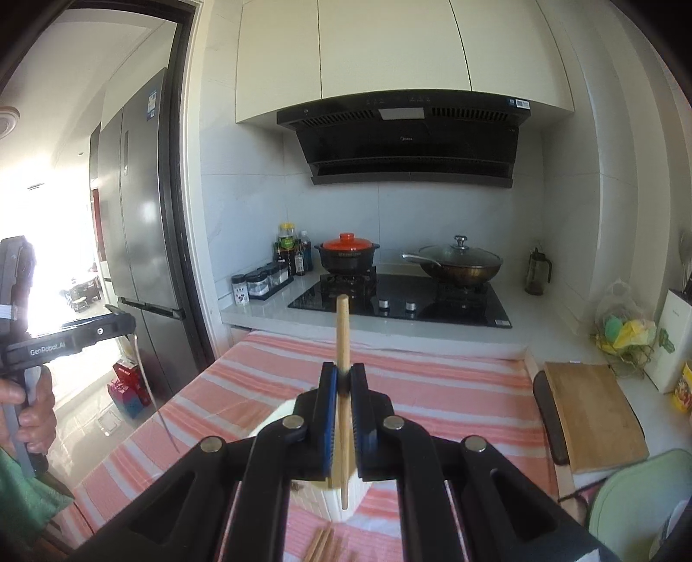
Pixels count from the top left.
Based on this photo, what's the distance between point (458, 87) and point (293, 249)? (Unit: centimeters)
roughly 99 centimeters
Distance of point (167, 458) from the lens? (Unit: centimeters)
roughly 38 centimeters
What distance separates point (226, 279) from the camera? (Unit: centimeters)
roughly 96 centimeters
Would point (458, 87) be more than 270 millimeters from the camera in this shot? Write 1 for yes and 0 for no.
1
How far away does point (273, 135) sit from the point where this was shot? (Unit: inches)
roughly 43 inches
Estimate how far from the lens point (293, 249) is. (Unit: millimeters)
roughly 1251 millimeters
